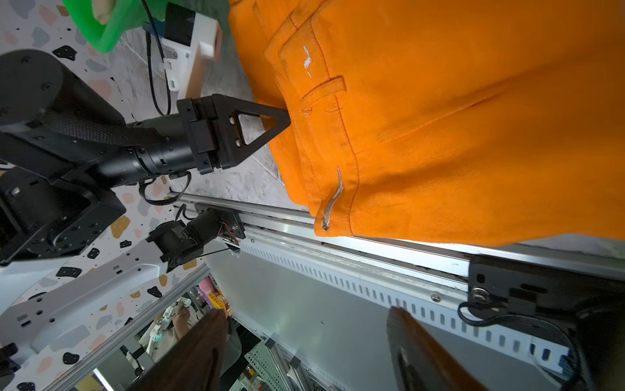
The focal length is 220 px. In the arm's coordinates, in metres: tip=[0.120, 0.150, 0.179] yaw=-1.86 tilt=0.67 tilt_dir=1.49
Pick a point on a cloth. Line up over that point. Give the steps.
Cloth: at (459, 103)
Where the gripper would land: (409, 182)
Gap right in the image ≈ 0.015 m
Gap up in the image ≈ 0.060 m
Image right, in the arm's axes = (cos(yaw), sin(yaw)) = (cos(-1.86), sin(-1.86)) = (-0.285, -0.958)
Image up, in the arm's axes = (-sin(yaw), cos(yaw)) = (0.958, -0.285)
Move = gap right × image right + gap up × image up = 0.015 × (-0.285, -0.958) + 0.060 × (0.958, -0.285) = (0.053, -0.031) m
Target = tip + move = (0.120, 0.150) + (0.053, -0.031) = (0.173, 0.119) m
Distance to move = √(0.053² + (-0.031)²) = 0.061 m
Lined up before the move (within 0.02 m)? 0.061 ≥ 0.02, so no
